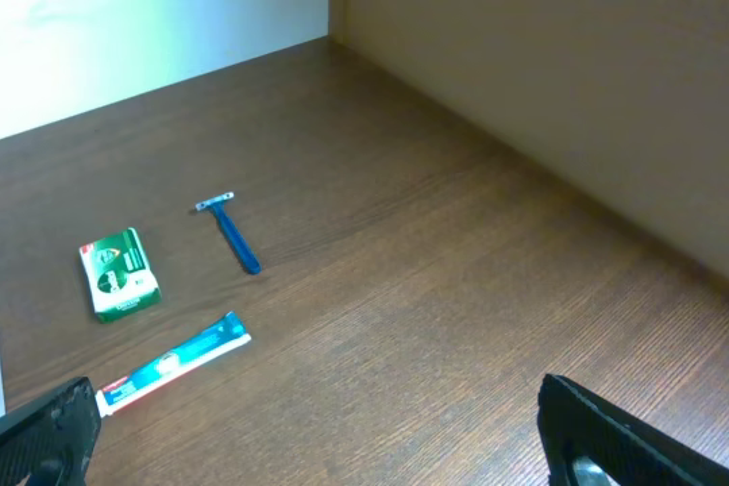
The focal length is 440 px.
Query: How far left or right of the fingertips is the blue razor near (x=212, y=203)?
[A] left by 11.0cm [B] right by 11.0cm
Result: A
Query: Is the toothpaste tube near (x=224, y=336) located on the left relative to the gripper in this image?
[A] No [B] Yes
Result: B
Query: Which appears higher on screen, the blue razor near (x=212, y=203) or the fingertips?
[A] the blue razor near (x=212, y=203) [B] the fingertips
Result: A
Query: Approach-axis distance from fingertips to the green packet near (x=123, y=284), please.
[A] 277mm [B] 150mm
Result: A
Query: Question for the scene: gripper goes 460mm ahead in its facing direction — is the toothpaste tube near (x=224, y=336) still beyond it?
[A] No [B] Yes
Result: A
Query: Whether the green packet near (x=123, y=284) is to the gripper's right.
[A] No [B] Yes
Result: A
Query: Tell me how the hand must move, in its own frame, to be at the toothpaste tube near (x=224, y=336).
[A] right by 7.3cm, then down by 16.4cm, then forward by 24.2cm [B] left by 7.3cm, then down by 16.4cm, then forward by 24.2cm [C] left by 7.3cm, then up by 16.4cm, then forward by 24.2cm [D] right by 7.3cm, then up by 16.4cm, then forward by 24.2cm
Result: B
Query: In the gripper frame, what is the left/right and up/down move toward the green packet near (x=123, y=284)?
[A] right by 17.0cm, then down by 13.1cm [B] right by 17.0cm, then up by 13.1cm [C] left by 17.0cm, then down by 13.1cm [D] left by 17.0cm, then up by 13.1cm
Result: C
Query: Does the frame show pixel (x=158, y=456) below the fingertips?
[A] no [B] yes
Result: B
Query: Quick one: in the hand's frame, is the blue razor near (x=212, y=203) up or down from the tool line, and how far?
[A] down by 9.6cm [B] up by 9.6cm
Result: A
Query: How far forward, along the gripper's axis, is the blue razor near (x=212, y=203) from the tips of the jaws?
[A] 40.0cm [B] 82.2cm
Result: A
